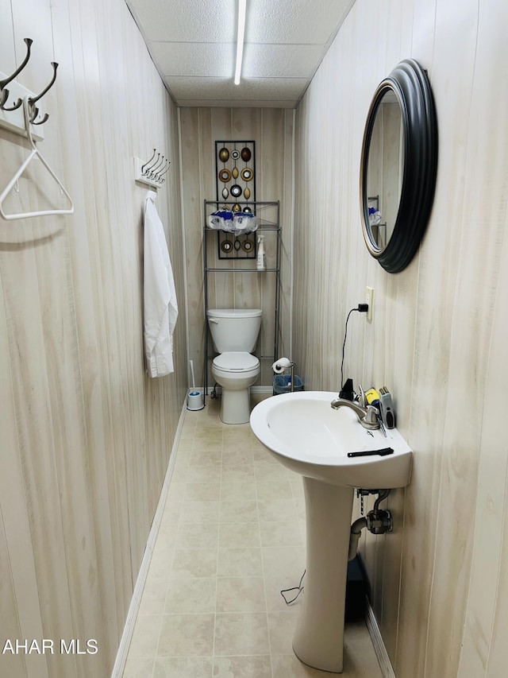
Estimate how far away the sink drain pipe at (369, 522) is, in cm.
156.8
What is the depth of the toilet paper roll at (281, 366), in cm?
235.0
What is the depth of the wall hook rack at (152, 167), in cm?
242.7
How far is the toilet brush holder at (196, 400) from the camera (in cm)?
391.6
